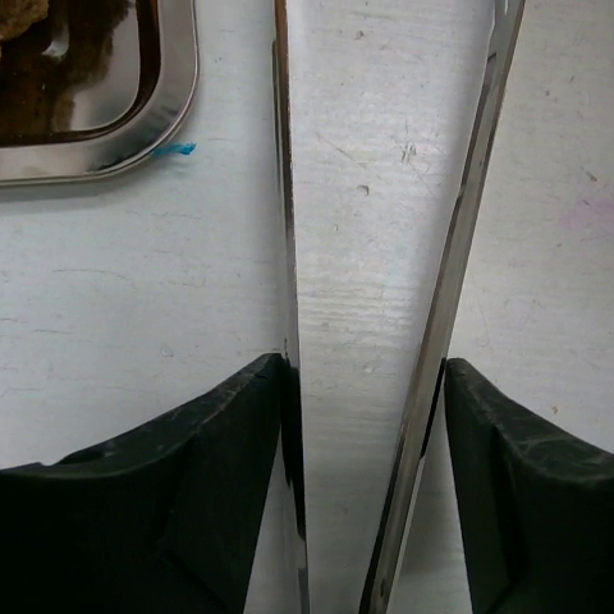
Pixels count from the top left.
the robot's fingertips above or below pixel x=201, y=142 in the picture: Below.
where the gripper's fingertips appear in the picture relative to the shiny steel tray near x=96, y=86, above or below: Below.
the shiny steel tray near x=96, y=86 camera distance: 154 mm.
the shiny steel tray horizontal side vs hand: Left.
